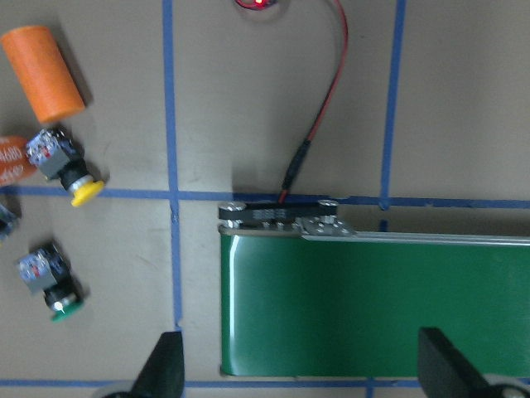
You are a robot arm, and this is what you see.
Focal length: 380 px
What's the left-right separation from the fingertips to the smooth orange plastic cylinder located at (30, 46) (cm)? Roughly 23.6 cm to the left for the smooth orange plastic cylinder located at (30, 46).
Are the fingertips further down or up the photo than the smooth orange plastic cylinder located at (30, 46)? The fingertips are further down in the photo.
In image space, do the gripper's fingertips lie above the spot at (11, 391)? Yes.
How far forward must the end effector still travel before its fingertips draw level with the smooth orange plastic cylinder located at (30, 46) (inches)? About 8.5 in.
